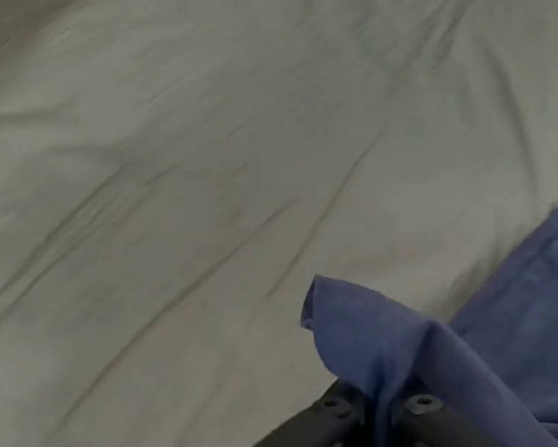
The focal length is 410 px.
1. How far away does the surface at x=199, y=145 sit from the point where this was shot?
11.3 in
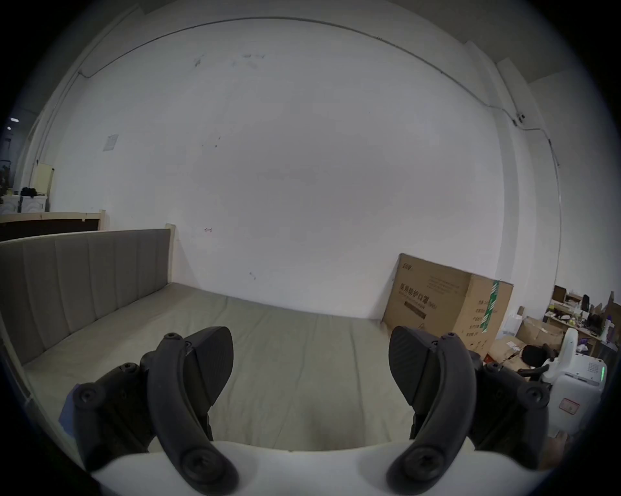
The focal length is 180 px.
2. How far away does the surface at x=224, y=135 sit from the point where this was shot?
38.5 in
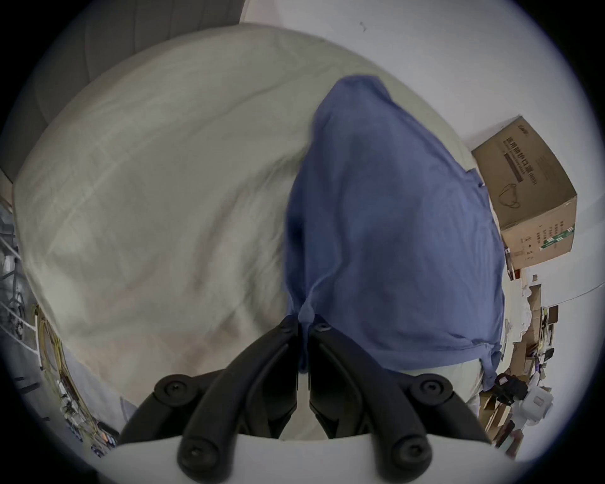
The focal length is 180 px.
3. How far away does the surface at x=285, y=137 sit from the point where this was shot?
5.7 in
